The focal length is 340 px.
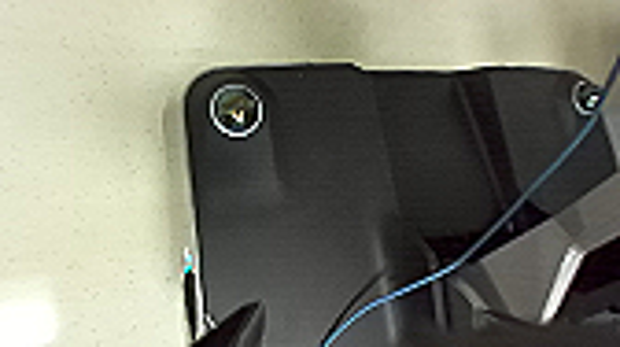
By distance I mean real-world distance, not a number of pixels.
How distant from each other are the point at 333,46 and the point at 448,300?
1.899ft

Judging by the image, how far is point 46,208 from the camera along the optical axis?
55.1 centimetres

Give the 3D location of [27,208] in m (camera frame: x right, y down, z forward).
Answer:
(-0.460, 0.057, 0.545)

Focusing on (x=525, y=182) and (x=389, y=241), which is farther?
(x=525, y=182)

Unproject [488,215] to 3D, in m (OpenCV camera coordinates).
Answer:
(0.249, 0.059, 0.465)

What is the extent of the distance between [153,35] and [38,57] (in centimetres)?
18.6

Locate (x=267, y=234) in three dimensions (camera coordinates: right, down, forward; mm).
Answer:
(-44, 63, 344)

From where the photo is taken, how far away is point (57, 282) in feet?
1.80

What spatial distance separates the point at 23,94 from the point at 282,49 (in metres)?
0.46

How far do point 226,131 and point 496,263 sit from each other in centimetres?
28.4

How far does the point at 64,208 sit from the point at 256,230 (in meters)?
0.41

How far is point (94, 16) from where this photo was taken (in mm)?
593

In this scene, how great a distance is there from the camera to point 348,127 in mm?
391

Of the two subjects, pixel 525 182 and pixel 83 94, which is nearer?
pixel 525 182

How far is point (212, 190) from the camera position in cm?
33.7

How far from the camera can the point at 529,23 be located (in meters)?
0.93

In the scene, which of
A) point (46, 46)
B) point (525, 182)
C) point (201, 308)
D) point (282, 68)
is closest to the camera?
point (201, 308)

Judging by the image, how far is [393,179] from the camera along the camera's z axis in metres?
0.43

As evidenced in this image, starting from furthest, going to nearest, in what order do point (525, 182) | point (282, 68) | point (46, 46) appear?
point (46, 46) → point (525, 182) → point (282, 68)

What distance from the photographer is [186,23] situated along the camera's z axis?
637mm

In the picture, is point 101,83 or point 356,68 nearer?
point 356,68

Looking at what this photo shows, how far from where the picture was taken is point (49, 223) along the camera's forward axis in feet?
1.81

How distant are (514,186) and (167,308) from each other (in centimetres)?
58.7
